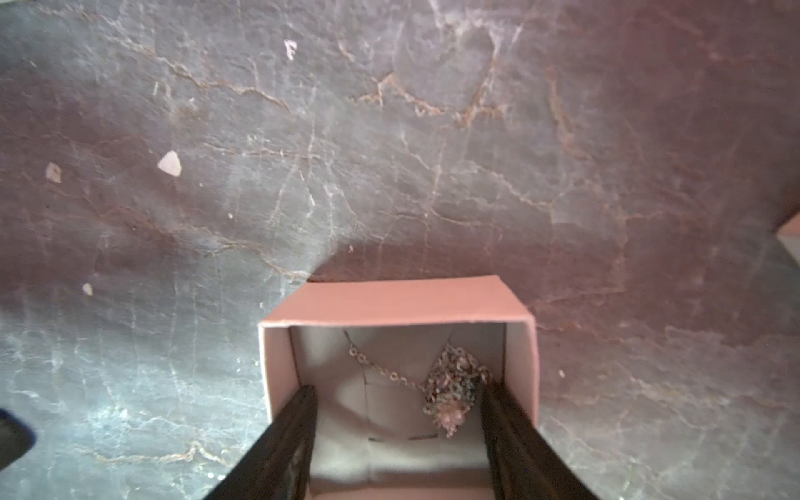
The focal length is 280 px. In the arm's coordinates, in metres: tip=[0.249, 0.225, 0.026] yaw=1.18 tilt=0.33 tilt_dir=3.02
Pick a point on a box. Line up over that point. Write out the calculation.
Box: pixel (406, 457)
Spot straight below the gripper: (398, 394)
Error right in the picture ≈ 0.003 m
Error up in the picture ≈ -0.024 m
Picture right, in the arm's axes = (cos(yaw), sin(yaw)) = (cos(1.18), sin(1.18)) = (0.381, 0.925)
Picture up, in the arm's axes = (-sin(yaw), cos(yaw)) = (-0.925, 0.381)
Move = error right × picture right + error up × picture up = 0.003 × (0.381, 0.925) + (-0.024) × (-0.925, 0.381) = (0.023, -0.006) m
Goal = tip + move = (0.249, 0.225) + (0.023, -0.006) = (0.272, 0.219) m
Distance to move = √(0.023² + (-0.006)²) = 0.024 m
Lined up to begin with (within 0.02 m)? 0.024 ≥ 0.02, so no
